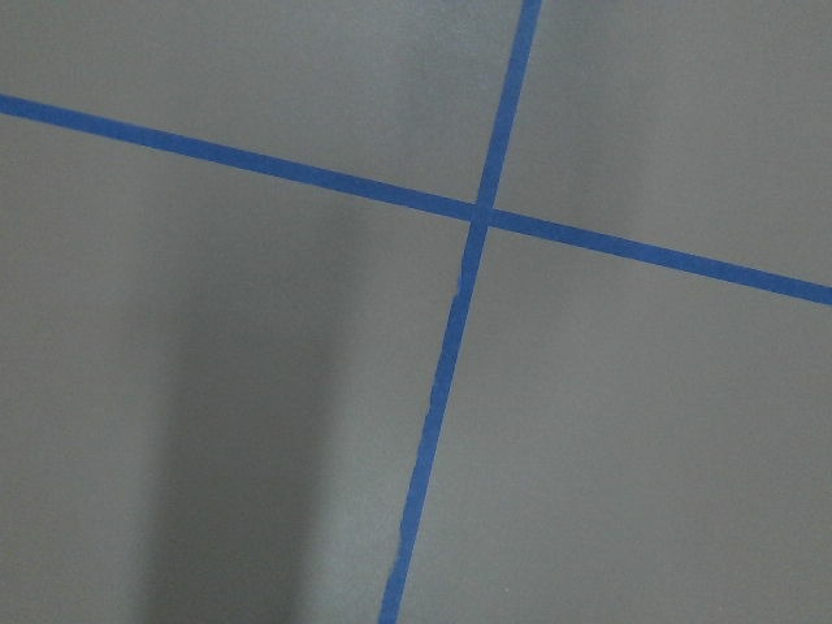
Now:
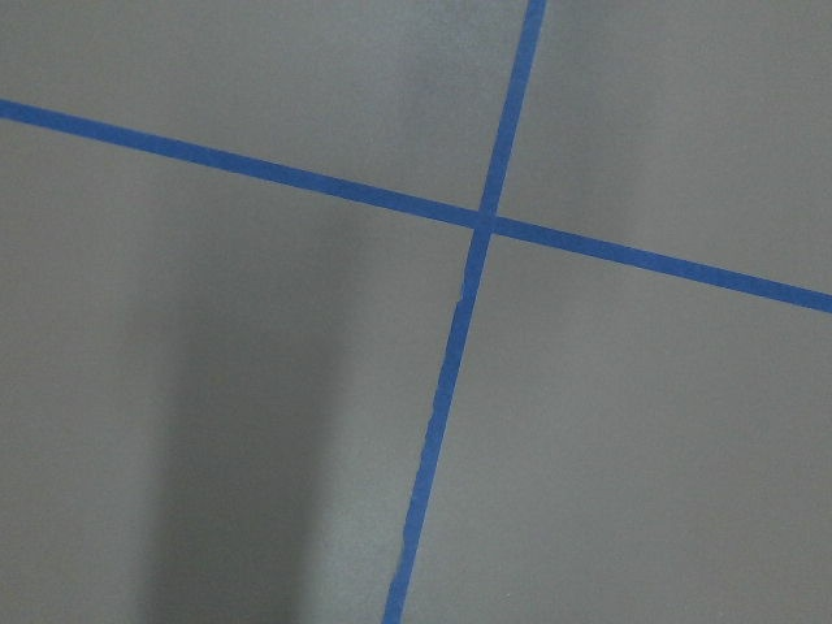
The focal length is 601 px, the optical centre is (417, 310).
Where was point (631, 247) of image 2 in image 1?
[630, 240]
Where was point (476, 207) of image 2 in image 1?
[473, 199]
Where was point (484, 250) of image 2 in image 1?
[481, 243]
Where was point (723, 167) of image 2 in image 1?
[723, 158]
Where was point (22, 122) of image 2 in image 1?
[13, 115]
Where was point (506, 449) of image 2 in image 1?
[504, 444]
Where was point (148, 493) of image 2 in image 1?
[143, 489]
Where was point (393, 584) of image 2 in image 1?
[390, 580]
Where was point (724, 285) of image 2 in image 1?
[725, 278]
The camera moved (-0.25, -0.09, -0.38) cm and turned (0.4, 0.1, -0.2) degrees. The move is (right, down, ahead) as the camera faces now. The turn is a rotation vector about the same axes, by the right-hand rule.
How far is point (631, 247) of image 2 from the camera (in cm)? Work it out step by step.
Same point in image 1: (630, 240)
Lens distortion: small
Corrected for the turn = (630, 240) rotated by (-0.4, -0.1, 0.2) degrees = (629, 245)
Disparity in x = 629 - 631 = -2 px, too small to triangulate
Depth by eye: about 33.8 cm
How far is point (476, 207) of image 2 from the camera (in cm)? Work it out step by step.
Same point in image 1: (473, 199)
Lens distortion: small
Corrected for the turn = (473, 199) rotated by (-0.4, -0.1, 0.2) degrees = (472, 204)
Disparity in x = 472 - 476 = -4 px, too small to triangulate
Depth by eye: about 33.5 cm
